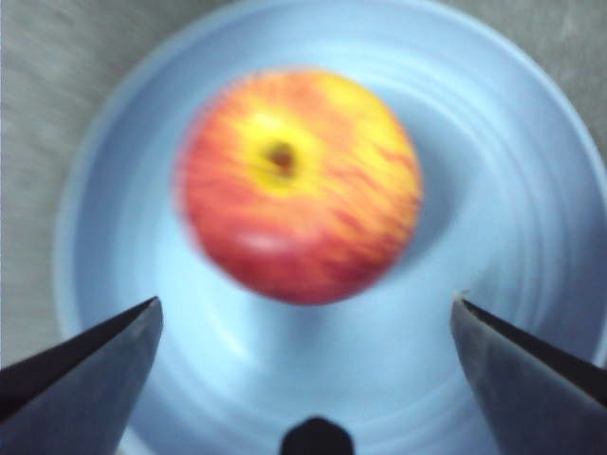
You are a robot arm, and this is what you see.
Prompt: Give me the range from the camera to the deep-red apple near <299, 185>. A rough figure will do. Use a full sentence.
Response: The image puts the deep-red apple near <299, 185> at a depth of 4 in.

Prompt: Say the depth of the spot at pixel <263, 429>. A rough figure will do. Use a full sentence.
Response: The spot at pixel <263, 429> appears at a camera distance of 6 in.

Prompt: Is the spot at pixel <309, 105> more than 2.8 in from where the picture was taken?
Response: Yes

